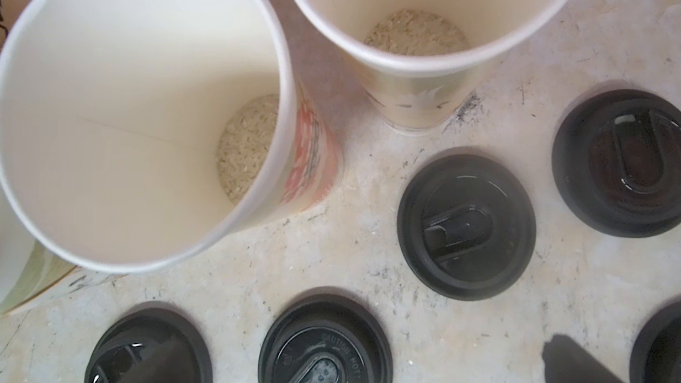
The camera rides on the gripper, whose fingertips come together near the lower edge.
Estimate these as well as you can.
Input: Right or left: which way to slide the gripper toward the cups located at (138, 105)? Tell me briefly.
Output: left
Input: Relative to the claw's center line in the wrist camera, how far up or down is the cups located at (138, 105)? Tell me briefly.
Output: 3.8 centimeters up in the wrist view.
